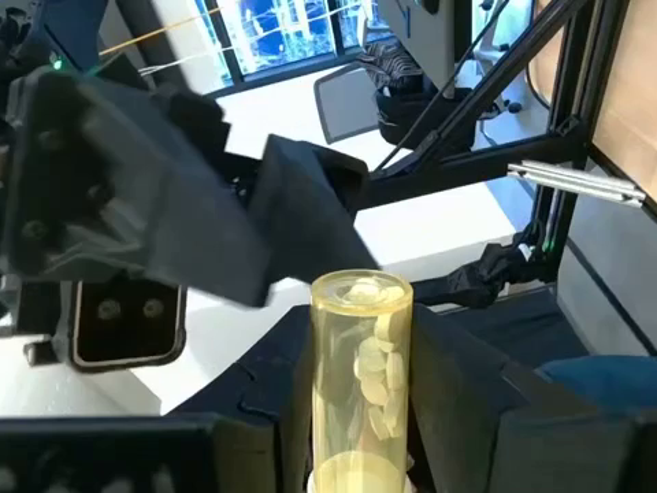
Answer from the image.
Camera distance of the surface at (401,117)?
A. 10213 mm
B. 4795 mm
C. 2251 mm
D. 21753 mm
C
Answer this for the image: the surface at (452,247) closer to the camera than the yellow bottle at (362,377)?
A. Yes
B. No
B
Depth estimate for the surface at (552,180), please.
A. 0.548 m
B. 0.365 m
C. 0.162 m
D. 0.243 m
A
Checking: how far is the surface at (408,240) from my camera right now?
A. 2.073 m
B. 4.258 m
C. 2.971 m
C
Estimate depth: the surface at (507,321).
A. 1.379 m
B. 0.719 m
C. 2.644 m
C
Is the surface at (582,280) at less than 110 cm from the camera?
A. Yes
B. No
B
